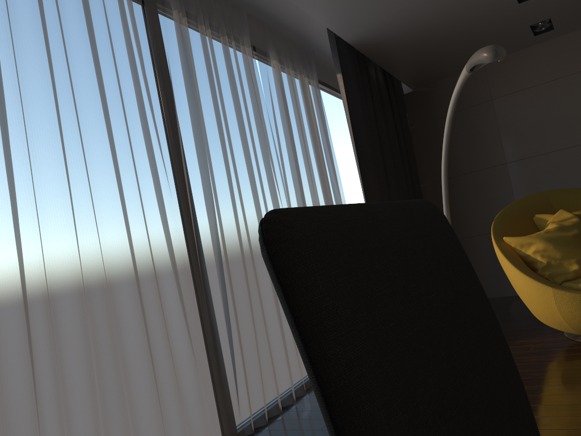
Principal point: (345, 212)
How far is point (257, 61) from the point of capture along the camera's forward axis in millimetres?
3852

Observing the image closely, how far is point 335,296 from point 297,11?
376cm

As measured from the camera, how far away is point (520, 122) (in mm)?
5184

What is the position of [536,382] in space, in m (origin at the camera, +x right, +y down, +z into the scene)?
(1.01, 0.89, 2.64)

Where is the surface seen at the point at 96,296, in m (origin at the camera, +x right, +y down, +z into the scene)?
(-1.00, 0.33, 2.01)

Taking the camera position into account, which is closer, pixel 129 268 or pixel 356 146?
pixel 129 268

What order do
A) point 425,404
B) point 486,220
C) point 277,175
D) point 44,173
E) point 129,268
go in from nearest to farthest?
point 425,404
point 44,173
point 129,268
point 277,175
point 486,220

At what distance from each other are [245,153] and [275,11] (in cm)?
121

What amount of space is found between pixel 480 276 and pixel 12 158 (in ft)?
15.4

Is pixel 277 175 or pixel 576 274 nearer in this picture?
pixel 576 274

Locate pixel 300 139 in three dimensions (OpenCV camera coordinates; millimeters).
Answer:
(-358, -588, 3984)

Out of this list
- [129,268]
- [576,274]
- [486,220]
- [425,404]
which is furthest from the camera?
[486,220]

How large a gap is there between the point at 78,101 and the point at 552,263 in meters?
2.77

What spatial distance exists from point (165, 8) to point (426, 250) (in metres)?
2.83

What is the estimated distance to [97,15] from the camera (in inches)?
92.0

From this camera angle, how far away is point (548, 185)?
5.08 meters

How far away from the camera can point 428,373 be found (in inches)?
15.4

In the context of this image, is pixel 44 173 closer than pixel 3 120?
No

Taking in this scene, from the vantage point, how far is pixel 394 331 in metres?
0.37

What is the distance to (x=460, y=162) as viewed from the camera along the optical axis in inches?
219

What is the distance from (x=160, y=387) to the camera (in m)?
2.24

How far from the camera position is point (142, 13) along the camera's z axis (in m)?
2.59

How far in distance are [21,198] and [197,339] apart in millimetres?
1054
